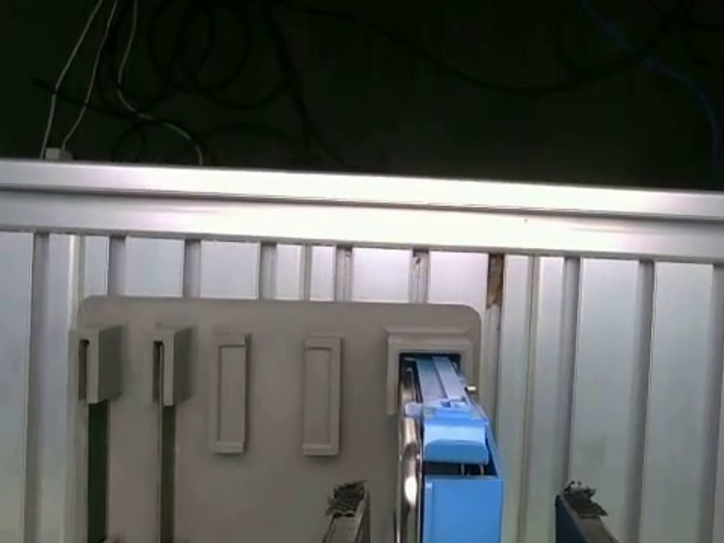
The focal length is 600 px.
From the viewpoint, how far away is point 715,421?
0.990 feet

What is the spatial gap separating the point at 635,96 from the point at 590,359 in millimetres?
959

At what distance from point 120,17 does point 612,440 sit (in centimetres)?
119.7

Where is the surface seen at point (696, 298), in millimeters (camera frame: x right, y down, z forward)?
(176, 14, 302)

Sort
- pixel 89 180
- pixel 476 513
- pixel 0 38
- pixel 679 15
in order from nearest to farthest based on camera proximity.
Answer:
pixel 476 513 < pixel 89 180 < pixel 679 15 < pixel 0 38

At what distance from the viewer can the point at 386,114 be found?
1.126 m

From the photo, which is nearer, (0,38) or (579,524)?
(579,524)

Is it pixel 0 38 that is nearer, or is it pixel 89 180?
pixel 89 180

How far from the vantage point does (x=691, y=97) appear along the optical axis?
3.560 feet

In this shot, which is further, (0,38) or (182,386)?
(0,38)

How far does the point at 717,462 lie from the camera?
30.2cm

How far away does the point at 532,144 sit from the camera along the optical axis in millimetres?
1109

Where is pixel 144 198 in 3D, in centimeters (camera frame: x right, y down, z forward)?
(-11.3, -3.8, 32.0)

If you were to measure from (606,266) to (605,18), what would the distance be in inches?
38.37

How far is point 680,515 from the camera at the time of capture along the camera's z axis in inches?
11.96

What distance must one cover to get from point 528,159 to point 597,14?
30.3cm

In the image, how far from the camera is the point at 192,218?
0.318 m

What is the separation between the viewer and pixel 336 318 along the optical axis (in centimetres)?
30.5

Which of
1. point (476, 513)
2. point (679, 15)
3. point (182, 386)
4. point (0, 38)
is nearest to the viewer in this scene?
point (476, 513)

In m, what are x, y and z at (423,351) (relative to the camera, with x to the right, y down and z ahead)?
(0.028, 0.036, 0.270)

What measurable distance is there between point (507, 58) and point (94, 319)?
0.990 meters

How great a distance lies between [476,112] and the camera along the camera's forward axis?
1.113 m

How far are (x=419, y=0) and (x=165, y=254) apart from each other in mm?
959
